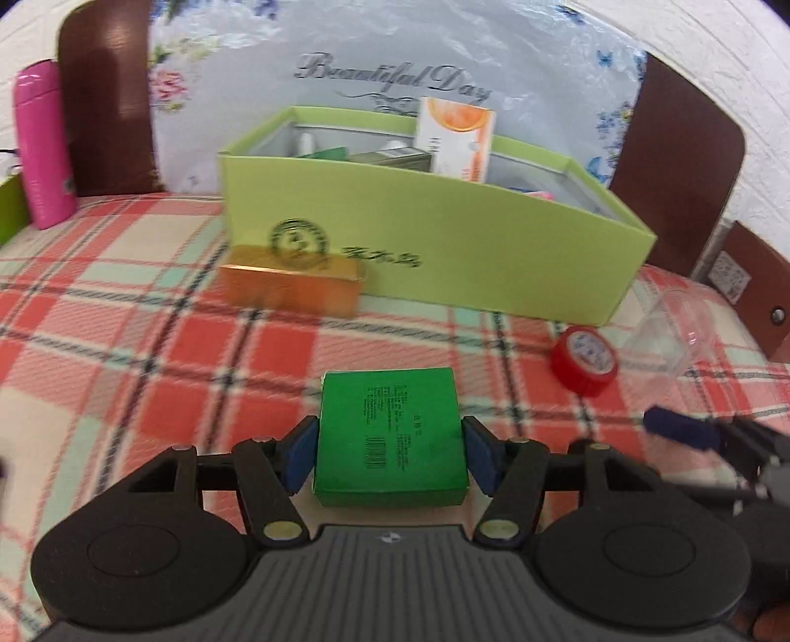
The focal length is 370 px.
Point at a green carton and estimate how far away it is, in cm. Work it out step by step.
Location: (390, 444)
Opposite edges: (318, 440), (461, 436)
Span in the image = √((461 - 318)² + (440 - 436)²) = 143 px
Actual span ≈ 5.4 cm
Depth = focal length · actual span / span in the image = 370 · 5.4 / 143 = 14.0 cm
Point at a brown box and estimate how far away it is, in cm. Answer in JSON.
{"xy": [256, 277], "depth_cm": 19.8}
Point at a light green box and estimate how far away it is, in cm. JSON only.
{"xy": [437, 239], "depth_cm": 20.5}
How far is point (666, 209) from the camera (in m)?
0.330
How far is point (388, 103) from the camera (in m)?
0.281
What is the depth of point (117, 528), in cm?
4.9
